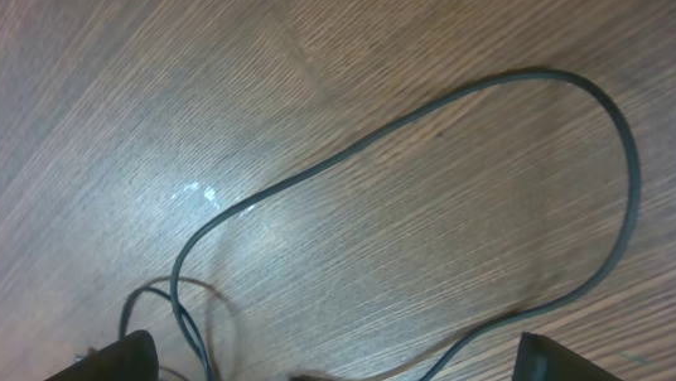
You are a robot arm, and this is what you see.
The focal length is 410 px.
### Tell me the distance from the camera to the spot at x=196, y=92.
23.7 cm.

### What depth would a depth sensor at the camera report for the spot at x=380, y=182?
22.2 cm.

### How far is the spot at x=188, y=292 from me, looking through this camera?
28.0 cm.

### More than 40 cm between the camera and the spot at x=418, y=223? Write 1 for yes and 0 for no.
0

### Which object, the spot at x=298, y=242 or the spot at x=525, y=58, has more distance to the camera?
The spot at x=298, y=242.

